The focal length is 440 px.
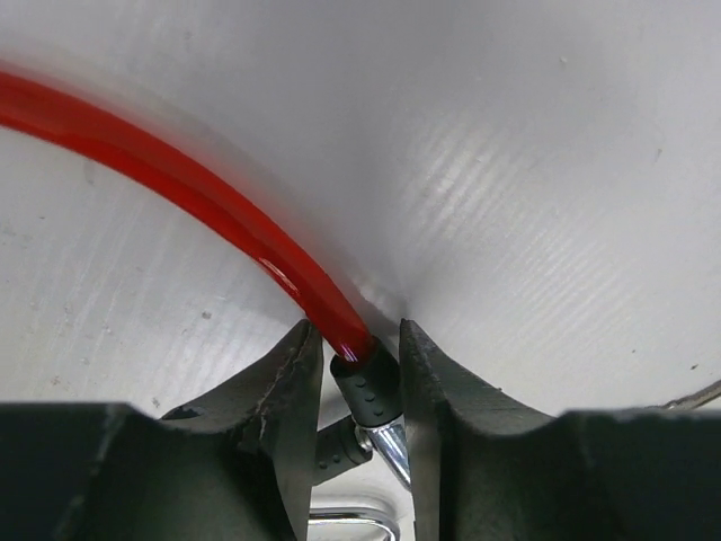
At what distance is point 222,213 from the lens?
0.394 feet

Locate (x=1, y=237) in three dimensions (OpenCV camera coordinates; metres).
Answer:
(-0.104, -0.011, 0.127)

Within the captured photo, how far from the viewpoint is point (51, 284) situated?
0.445 feet

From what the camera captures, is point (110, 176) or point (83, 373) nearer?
point (110, 176)

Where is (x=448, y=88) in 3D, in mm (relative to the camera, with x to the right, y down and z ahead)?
(23, -48, 113)

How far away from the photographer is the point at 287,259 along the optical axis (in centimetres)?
12.8

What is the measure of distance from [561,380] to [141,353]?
0.16 meters

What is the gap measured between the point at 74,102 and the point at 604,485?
131 mm

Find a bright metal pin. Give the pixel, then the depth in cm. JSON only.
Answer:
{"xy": [389, 445], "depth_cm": 14.6}

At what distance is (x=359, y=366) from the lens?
13.7 cm

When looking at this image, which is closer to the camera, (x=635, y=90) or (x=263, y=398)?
(x=263, y=398)

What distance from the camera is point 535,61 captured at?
110 mm

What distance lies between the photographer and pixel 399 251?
0.14 metres

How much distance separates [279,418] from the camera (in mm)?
71

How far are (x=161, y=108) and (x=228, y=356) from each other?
8.3 cm

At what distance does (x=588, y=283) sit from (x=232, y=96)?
0.408 feet

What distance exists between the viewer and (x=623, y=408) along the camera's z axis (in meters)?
0.18
